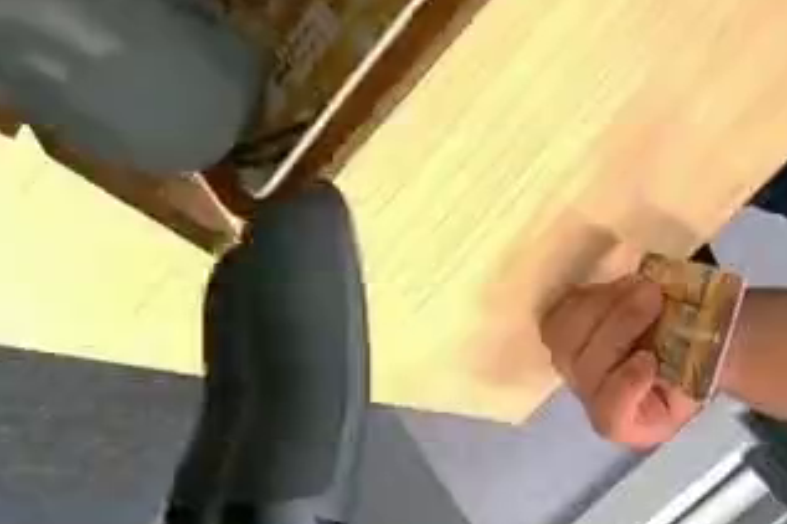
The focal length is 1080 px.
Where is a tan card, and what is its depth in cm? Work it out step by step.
Position in the image: (686, 321)
Edge pixels: (660, 379), (696, 261)
Size in the image = √((696 - 660)² + (379 - 261)²) = 123 px
True size ≈ 5.7 cm
Distance from the camera = focal length · true size / size in the image = 1080 · 5.7 / 123 = 50.0 cm
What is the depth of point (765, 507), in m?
3.632
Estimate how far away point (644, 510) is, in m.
3.323
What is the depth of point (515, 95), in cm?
38.5
